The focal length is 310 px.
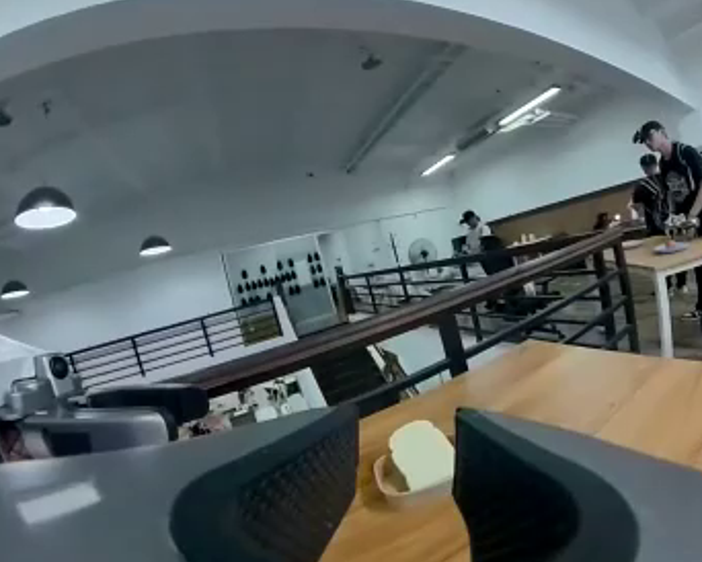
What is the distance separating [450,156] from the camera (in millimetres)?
5739

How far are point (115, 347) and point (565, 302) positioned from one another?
7.632m

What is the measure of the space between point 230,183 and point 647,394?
6.708 meters

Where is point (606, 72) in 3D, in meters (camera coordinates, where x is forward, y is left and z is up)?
(1.605, -1.909, 1.617)

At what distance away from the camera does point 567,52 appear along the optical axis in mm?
1366

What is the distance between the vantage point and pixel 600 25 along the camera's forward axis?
152.8cm

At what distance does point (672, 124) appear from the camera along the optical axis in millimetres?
2828

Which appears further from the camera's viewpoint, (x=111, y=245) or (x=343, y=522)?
(x=111, y=245)

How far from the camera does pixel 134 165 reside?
450.4 centimetres

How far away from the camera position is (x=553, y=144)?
496.3 centimetres

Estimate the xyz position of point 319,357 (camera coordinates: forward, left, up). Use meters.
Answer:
(0.891, 0.093, -0.220)

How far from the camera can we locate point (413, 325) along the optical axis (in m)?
0.978

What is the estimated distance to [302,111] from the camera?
14.352 feet

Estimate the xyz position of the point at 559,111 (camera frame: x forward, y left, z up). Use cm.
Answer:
(418.9, -351.8, 294.9)

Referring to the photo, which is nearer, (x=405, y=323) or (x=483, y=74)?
(x=405, y=323)

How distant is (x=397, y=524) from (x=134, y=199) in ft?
22.895

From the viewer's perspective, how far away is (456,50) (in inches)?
118.82

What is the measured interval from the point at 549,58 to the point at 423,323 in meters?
1.897

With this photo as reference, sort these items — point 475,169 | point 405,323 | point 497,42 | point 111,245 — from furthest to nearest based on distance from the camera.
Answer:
point 475,169, point 111,245, point 497,42, point 405,323

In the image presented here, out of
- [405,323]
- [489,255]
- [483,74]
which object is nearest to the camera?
[405,323]

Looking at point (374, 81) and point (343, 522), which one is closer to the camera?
point (343, 522)

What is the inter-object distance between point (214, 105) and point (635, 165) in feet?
21.143

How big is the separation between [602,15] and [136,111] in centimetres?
503.0
